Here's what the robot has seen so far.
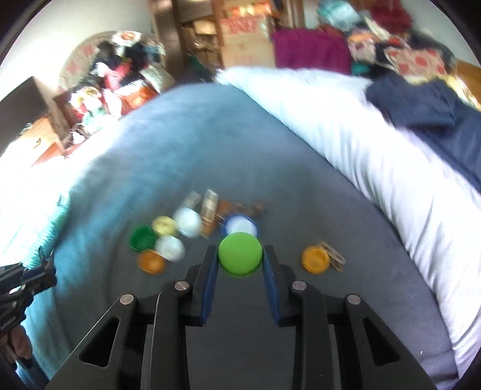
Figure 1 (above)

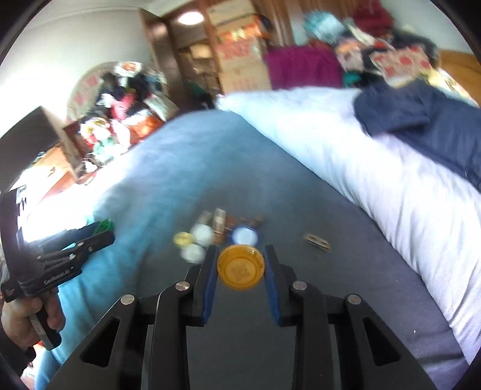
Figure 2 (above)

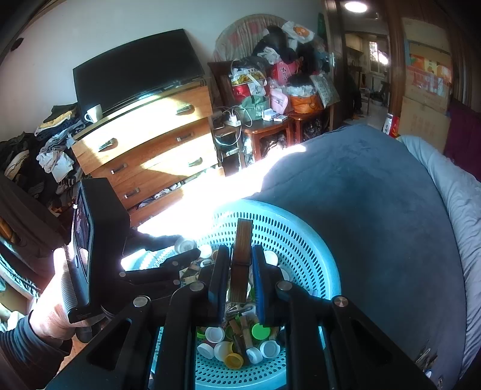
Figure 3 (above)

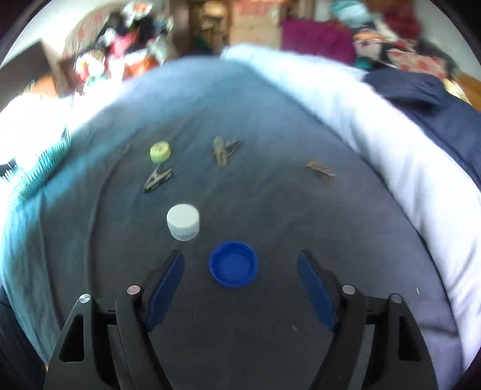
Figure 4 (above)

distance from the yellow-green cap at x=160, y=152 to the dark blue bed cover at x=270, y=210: 167 millimetres
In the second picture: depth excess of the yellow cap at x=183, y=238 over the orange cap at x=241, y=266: 197 millimetres
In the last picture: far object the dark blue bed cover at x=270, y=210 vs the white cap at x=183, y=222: the dark blue bed cover
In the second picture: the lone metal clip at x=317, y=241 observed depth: 252 millimetres
